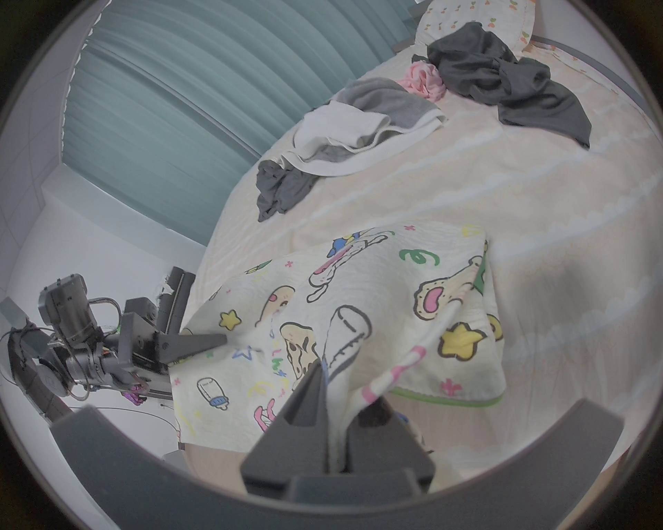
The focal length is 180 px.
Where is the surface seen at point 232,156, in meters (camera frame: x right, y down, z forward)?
(-0.864, -0.950, 1.287)

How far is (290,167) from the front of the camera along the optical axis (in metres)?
0.385

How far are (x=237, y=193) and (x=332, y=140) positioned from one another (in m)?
1.043

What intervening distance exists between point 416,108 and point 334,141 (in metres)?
0.158

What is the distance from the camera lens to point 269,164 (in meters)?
0.425

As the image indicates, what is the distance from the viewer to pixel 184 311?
1762mm

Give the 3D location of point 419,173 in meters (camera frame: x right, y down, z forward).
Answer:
(0.113, -0.118, 0.200)

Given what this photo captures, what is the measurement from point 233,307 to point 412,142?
12.97 inches

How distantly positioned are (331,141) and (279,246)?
229mm

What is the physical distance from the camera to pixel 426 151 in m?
0.205

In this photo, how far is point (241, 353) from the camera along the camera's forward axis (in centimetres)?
15.3

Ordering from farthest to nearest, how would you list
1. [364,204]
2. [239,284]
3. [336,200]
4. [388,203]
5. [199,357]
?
[336,200]
[364,204]
[388,203]
[239,284]
[199,357]

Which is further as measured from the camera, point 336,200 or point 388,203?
point 336,200

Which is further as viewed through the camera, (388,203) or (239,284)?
(388,203)

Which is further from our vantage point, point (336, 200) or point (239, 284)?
point (336, 200)

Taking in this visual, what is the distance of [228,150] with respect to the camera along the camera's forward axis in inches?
48.52

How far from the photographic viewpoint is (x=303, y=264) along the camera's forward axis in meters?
0.191

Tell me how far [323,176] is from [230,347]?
34.8 centimetres

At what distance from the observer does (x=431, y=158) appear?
0.196 meters

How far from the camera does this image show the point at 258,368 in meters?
0.144

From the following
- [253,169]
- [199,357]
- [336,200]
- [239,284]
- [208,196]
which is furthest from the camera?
[208,196]

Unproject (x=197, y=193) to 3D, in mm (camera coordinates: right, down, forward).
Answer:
(-1401, -757, 1520)

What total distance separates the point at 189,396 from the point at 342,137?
0.426m
